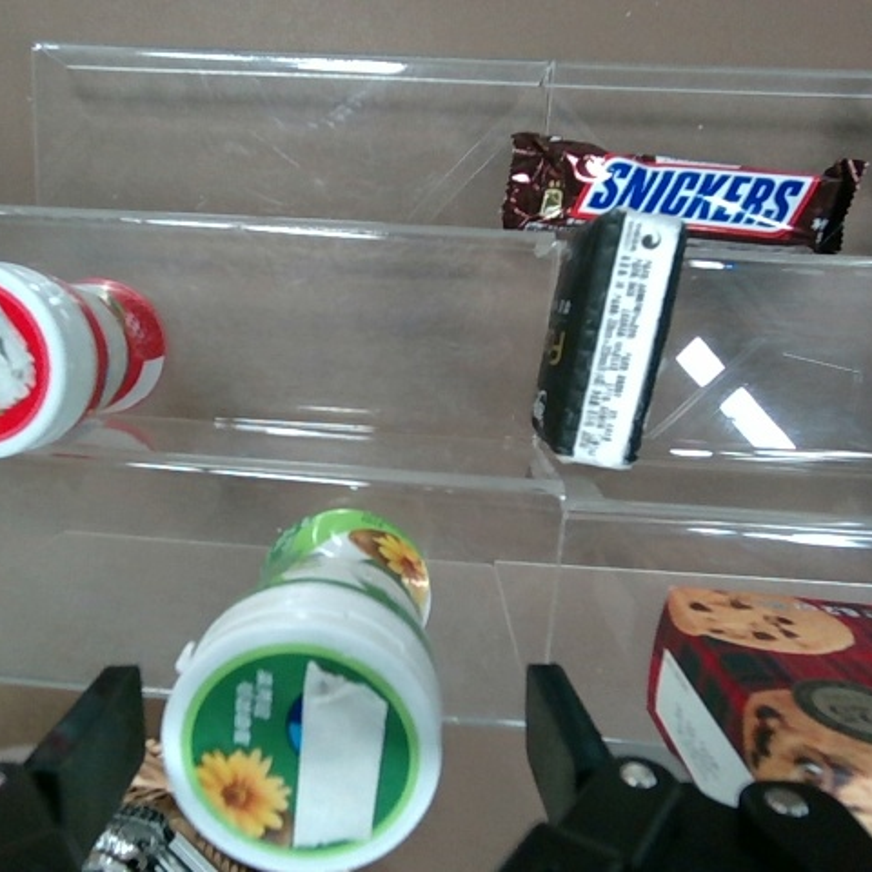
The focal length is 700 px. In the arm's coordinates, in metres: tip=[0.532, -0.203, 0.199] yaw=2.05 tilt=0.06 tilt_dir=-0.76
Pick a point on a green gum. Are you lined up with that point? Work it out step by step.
Green gum: at (309, 727)
Going straight down, the gripper lands at: (336, 677)
Gap right in the image ≈ -0.002 m
Gap up in the image ≈ 0.003 m
Image right, in the arm's axes = (cos(yaw), sin(yaw)) = (cos(2.05), sin(2.05)) = (-0.461, 0.887)
Image up, in the arm's axes = (-sin(yaw), cos(yaw)) = (-0.887, -0.461)
Move = gap right × image right + gap up × image up = -0.002 × (-0.461, 0.887) + 0.003 × (-0.887, -0.461) = (-0.002, -0.003) m
Goal = tip + move = (0.532, -0.203) + (-0.002, -0.003) = (0.530, -0.206) m
Length of the move = √((-0.002)² + (-0.003)²) = 0.004 m
Lined up (within 0.02 m)? 0.004 < 0.02, so yes
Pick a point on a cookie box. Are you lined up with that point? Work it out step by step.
Cookie box: at (809, 700)
Going straight down, the gripper lands at: (336, 677)
Gap right in the image ≈ 0.102 m
Gap up in the image ≈ -0.003 m
Image right, in the arm's axes = (cos(yaw), sin(yaw)) = (cos(2.05), sin(2.05)) = (-0.461, 0.887)
Image up, in the arm's axes = (-sin(yaw), cos(yaw)) = (-0.887, -0.461)
Move = gap right × image right + gap up × image up = 0.102 × (-0.461, 0.887) + (-0.003) × (-0.887, -0.461) = (-0.044, 0.092) m
Goal = tip + move = (0.532, -0.203) + (-0.044, 0.092) = (0.488, -0.111) m
Length of the move = √((-0.044)² + 0.092²) = 0.102 m
Lined up (within 0.02 m)? 0.102 ≥ 0.02, so no
